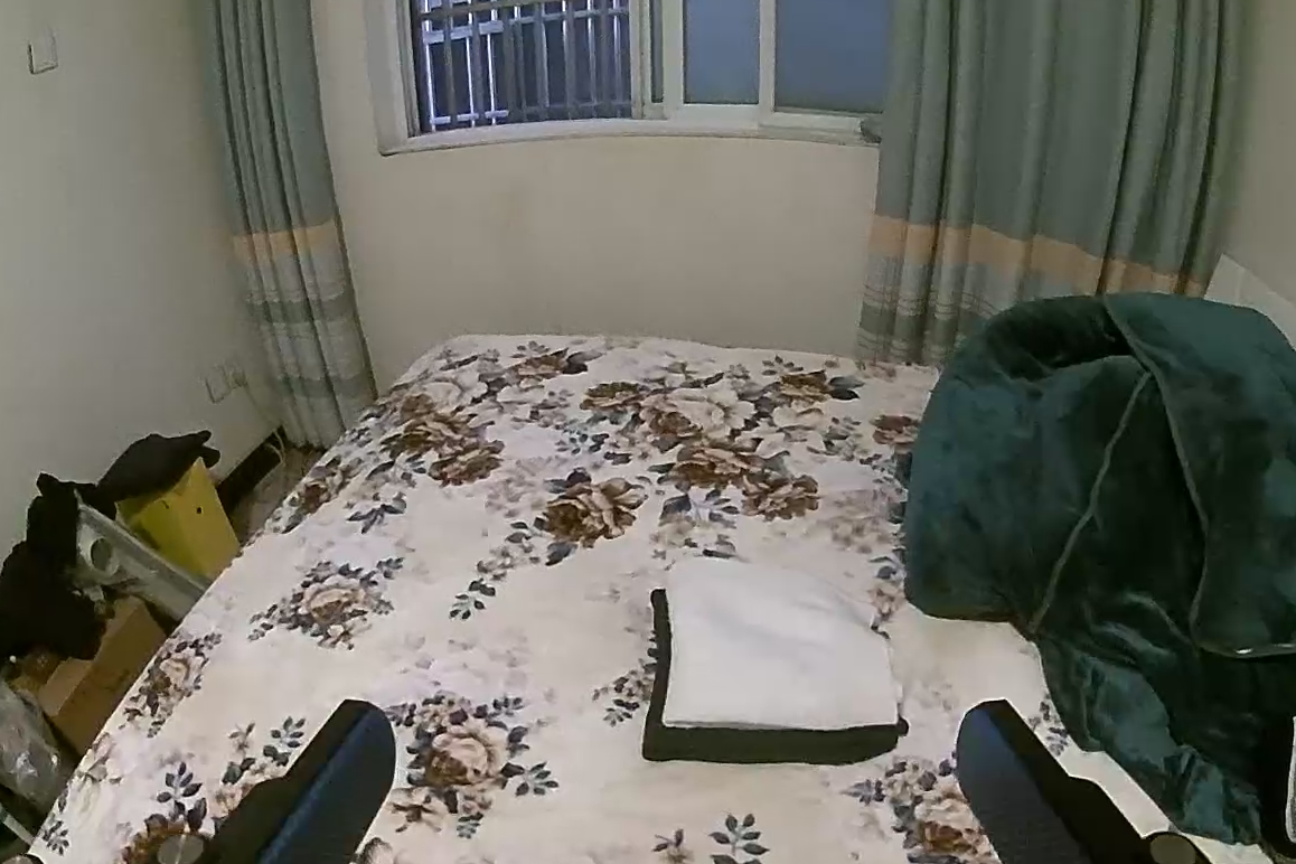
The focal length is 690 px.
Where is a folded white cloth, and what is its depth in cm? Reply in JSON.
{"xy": [773, 661], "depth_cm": 80.1}
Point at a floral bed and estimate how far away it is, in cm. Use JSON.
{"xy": [489, 527], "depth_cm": 111.4}
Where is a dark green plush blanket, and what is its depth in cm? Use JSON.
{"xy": [1148, 504], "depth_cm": 84.1}
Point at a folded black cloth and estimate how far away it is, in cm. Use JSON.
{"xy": [769, 741], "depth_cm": 77.2}
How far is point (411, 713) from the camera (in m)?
0.816
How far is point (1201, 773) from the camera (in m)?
0.669
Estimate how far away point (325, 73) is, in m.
1.567
